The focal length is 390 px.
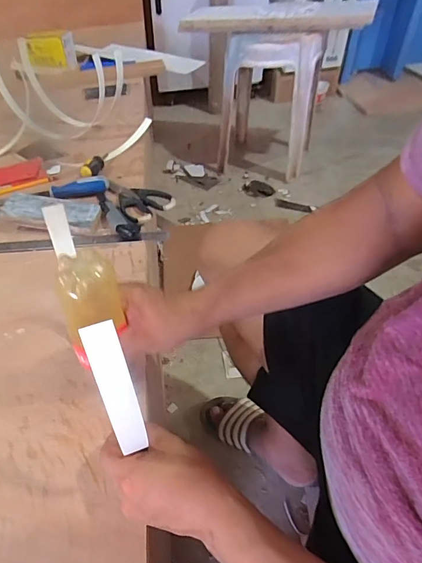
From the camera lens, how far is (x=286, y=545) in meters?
0.283

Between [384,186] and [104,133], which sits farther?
[104,133]

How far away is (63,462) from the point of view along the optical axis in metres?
0.376

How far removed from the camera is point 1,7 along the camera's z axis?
4.954ft

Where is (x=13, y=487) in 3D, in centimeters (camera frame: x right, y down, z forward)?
(-20.3, 21.1, 35.2)

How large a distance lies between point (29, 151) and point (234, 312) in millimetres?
722

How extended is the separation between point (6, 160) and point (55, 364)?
0.630m

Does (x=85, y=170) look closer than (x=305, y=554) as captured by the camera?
No

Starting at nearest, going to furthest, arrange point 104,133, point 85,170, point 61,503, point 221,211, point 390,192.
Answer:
point 61,503 → point 390,192 → point 85,170 → point 104,133 → point 221,211

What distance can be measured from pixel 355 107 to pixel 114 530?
6.379 feet

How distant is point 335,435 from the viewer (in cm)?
29.8

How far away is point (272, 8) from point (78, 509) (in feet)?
4.866

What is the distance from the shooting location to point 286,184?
1483 millimetres

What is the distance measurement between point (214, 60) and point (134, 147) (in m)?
1.096

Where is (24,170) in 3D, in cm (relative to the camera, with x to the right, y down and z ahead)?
(-40.6, -23.5, 83.1)

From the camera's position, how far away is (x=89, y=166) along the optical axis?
796 millimetres

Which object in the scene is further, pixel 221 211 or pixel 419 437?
pixel 221 211

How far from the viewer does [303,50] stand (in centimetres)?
127.9

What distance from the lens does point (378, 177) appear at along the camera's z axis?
0.437 m

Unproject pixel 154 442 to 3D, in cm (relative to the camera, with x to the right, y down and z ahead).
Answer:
(-5.3, 14.7, 33.7)

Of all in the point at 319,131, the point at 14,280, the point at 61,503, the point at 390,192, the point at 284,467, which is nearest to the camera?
the point at 61,503

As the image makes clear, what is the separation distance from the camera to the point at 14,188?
792 millimetres

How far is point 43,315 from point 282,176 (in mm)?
1212
